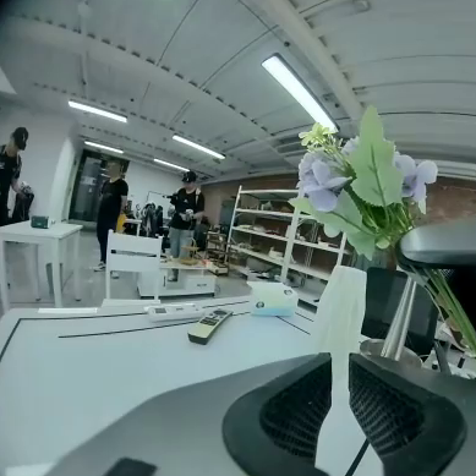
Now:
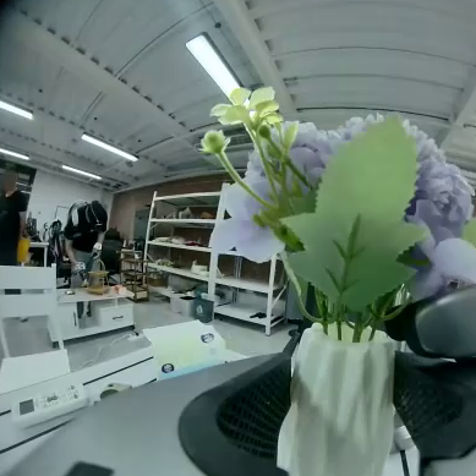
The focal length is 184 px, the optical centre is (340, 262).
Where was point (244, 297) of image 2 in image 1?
[310, 284]
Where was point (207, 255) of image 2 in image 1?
[283, 243]
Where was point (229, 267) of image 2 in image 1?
[301, 255]
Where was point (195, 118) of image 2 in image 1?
[275, 123]
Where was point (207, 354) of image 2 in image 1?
[286, 301]
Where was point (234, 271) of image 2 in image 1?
[305, 259]
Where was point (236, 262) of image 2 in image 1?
[308, 252]
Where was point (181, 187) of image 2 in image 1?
[263, 183]
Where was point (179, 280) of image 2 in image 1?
[256, 262]
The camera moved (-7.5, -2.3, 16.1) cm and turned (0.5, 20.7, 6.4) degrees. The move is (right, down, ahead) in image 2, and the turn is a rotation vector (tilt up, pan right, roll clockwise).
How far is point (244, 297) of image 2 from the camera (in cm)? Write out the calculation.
In image 1: (310, 284)
Lens distortion: too large to triangulate
Estimated depth ≈ 276.9 cm
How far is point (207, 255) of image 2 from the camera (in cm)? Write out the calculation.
In image 1: (283, 243)
Lens distortion: too large to triangulate
Estimated depth ≈ 282.3 cm
